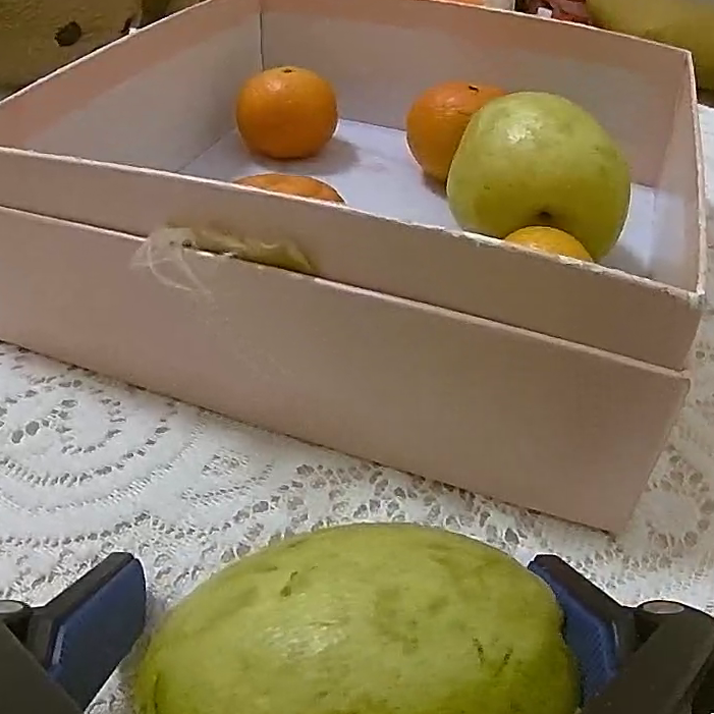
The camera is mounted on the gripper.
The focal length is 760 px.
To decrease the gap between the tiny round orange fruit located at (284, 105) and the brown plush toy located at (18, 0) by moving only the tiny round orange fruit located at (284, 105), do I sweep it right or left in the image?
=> Left.
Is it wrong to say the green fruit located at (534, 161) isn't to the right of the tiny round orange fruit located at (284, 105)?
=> Yes.
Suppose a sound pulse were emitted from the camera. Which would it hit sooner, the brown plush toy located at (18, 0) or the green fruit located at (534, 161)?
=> The green fruit.
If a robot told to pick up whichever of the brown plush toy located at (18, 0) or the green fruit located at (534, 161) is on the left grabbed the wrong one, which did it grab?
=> The green fruit.
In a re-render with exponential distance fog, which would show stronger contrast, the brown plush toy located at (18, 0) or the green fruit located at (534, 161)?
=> The green fruit.
